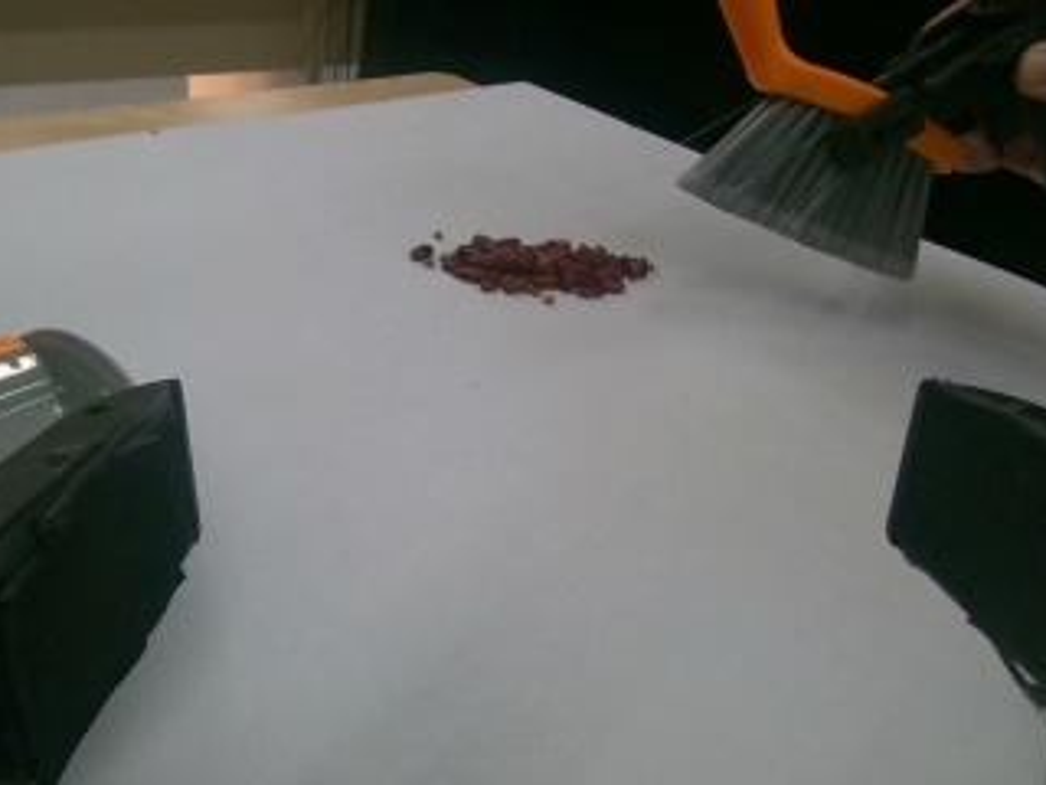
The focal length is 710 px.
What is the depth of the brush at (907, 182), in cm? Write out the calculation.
True size: about 11.9 cm
Edge pixels: (907, 50), (907, 276)
Size in pixels = 276 - 50 = 226 px
Depth = focal length * true size / size in pixels = 710 * 11.9 / 226 = 37.4 cm
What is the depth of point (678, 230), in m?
0.464
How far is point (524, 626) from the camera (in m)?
0.200
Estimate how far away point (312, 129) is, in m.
0.493
